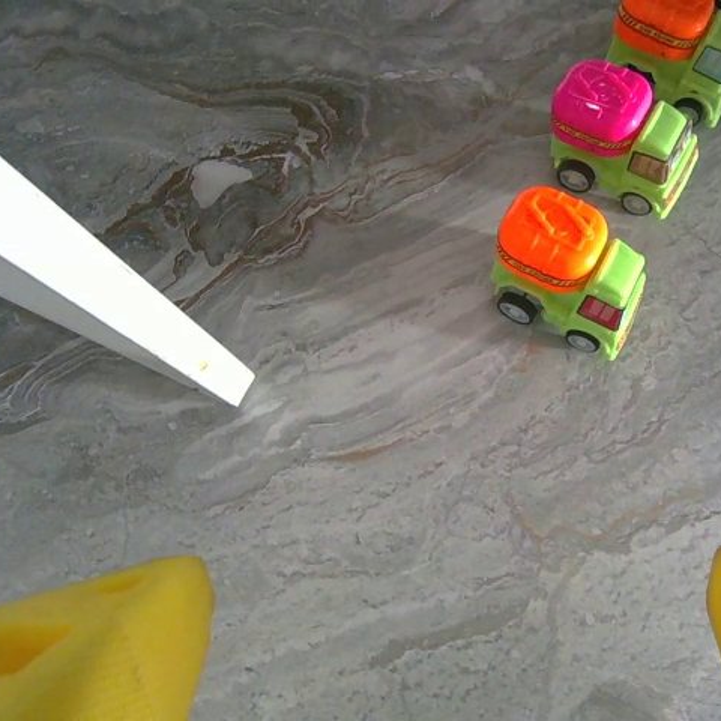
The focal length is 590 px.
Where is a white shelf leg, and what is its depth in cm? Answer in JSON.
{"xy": [96, 286], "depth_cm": 10.8}
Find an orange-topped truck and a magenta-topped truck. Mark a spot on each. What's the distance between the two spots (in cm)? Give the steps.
Orange-topped truck: at (568, 269), depth: about 16.3 cm
Magenta-topped truck: at (621, 137), depth: about 18.1 cm
Offset in the image plane: about 4.8 cm
Depth offset = 18.1 - 16.3 = 1.8 cm
Total distance = sqrt(offset in the image plane^2 + depth offset^2) = sqrt(4.8^2 + 1.8^2) = 5.1 cm
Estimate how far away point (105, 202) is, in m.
0.208
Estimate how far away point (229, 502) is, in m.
0.175
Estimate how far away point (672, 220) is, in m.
0.206
